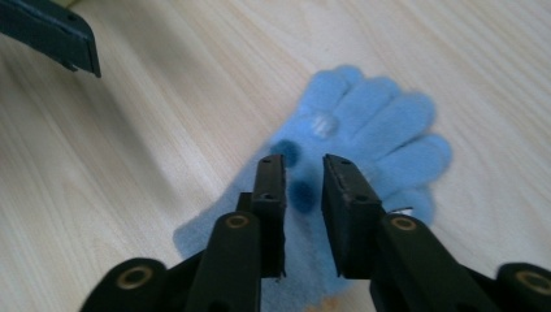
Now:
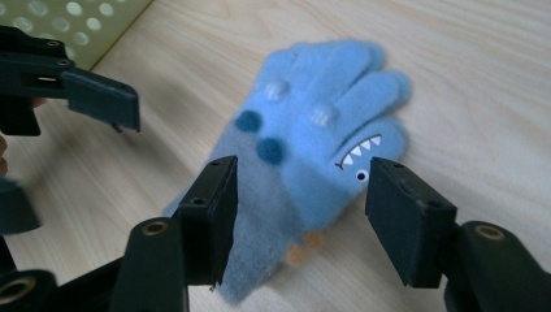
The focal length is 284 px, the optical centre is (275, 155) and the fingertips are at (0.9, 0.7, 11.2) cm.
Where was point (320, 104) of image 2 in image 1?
[364, 159]
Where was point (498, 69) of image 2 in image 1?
[527, 158]
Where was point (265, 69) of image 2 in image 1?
[313, 91]
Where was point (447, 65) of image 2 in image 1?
[484, 139]
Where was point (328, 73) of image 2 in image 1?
[381, 127]
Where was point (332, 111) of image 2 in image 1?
[374, 170]
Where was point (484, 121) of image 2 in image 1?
[501, 206]
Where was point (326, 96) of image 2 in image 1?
[372, 152]
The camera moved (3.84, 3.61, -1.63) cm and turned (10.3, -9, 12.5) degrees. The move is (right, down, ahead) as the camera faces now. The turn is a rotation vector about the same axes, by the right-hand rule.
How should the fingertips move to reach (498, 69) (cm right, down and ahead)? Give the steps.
In image 1: (527, 158)
Lens distortion: small
Without the rotation = (527, 158) rotated by (-10.3, 9, -12.5) degrees = (620, 144)
Disparity in x = 620 - 498 = 122 px
Pixels from centre = 620 - 275 = 345 px
Depth = (focal length * move right - pixels from centre * move ahead) / disparity = (284 * 3.84 - 345 * (-1.63)) / 122 = (1090.56 - (-562.35)) / 122 = 1652.91 / 122 = 13.5 cm
Right of the camera: about 10.8 cm
Down from the camera: about -4.2 cm
Offset = (right, down, depth) - fingertips = (10.8, -4.2, 13.5) - (0.9, 0.7, 11.2) = (9.9, -4.9, 2.3) cm
Is that point where the fingertips would close? no
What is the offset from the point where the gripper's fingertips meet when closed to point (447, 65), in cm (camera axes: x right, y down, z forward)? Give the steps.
In image 1: (484, 139)
Lens distortion: small
Without the rotation = (484, 139) rotated by (-10.3, 9, -12.5) degrees = (555, 135)
Disparity in x = 555 - 447 = 108 px
Pixels from centre = 555 - 275 = 280 px
Depth = (focal length * move right - pixels from centre * move ahead) / disparity = (284 * 3.84 - 280 * (-1.63)) / 108 = (1090.56 - (-456.4)) / 108 = 1546.96 / 108 = 14.3 cm
Right of the camera: about 8.8 cm
Down from the camera: about -4.6 cm
Offset = (right, down, depth) - fingertips = (8.8, -4.6, 14.3) - (0.9, 0.7, 11.2) = (7.9, -5.3, 3.1) cm
Is that point where the fingertips would close? no
